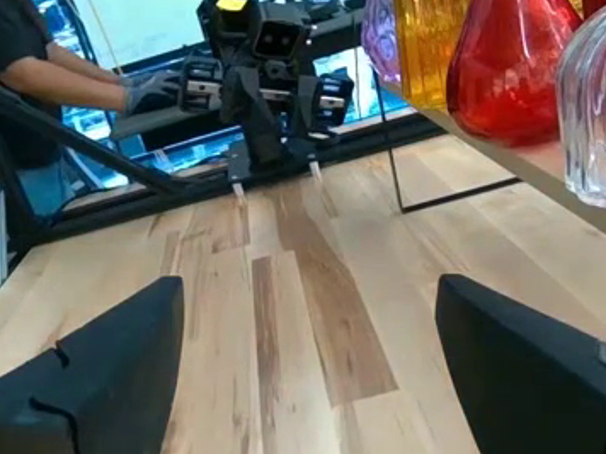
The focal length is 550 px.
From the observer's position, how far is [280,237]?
0.594 metres

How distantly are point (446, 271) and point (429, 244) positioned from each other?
4.9 cm

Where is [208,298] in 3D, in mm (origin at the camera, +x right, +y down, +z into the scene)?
(-88, 66, 511)

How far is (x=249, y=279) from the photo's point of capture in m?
0.523

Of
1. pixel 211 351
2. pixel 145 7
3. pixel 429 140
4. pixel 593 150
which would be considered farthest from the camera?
pixel 145 7

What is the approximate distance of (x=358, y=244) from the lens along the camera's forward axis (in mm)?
535

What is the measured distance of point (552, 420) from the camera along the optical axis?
0.075 m

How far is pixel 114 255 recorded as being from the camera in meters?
0.654

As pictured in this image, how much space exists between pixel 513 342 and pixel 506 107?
0.194 meters

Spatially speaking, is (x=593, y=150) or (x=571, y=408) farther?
(x=593, y=150)

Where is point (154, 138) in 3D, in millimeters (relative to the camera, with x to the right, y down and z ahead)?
(-299, -177, 1085)

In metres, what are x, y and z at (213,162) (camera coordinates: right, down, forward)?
(-0.144, -0.103, 0.873)

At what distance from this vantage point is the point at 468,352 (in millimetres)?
96

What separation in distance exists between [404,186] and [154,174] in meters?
0.338

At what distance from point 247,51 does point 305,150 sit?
222 millimetres

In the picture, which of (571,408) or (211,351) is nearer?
(571,408)

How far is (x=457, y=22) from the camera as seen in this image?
0.321 meters

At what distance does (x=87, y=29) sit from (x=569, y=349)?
11.610 feet

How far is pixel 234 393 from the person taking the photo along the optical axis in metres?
0.382

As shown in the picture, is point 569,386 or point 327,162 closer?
point 569,386

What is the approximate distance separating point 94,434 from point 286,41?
0.542 meters

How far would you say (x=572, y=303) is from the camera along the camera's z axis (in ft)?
1.268

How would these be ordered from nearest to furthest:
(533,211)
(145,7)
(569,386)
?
(569,386)
(533,211)
(145,7)
